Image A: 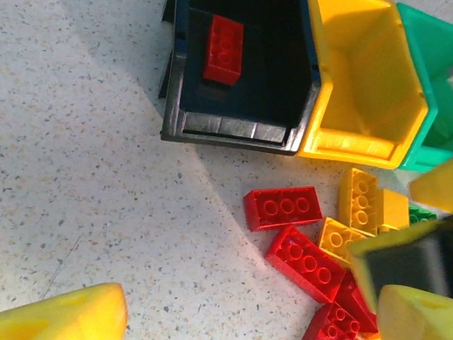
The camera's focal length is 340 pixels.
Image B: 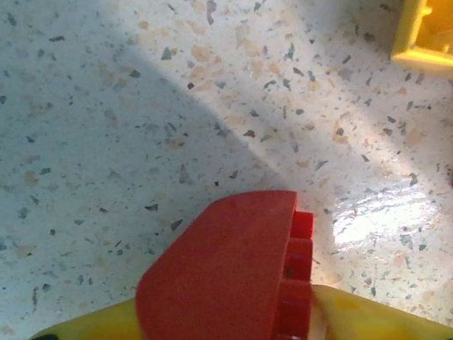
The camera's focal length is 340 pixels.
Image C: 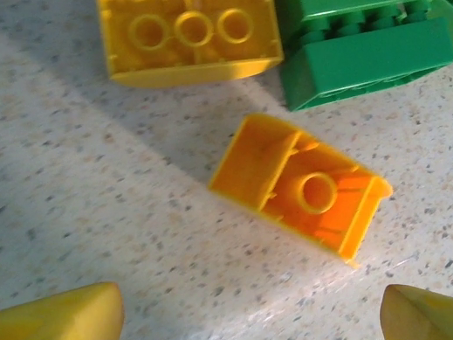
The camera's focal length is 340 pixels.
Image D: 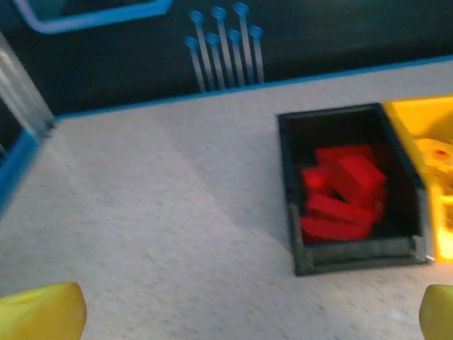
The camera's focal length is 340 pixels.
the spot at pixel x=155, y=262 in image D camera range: 37.0 centimetres
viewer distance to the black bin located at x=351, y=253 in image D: 29.2 centimetres
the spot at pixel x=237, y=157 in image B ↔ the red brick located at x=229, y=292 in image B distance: 3.6 centimetres
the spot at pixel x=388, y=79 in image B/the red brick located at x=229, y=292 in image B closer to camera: The red brick located at x=229, y=292 in image B
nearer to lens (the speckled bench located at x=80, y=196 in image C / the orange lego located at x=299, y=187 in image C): The orange lego
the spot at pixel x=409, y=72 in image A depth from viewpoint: 33.0 centimetres
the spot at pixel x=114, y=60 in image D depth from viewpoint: 61.0 centimetres
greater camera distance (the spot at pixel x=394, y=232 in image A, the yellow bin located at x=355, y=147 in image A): The yellow bin located at x=355, y=147 in image A
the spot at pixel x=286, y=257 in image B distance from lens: 7.4 centimetres
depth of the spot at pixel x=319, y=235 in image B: 9.2 centimetres
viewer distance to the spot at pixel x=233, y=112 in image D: 56.0 centimetres
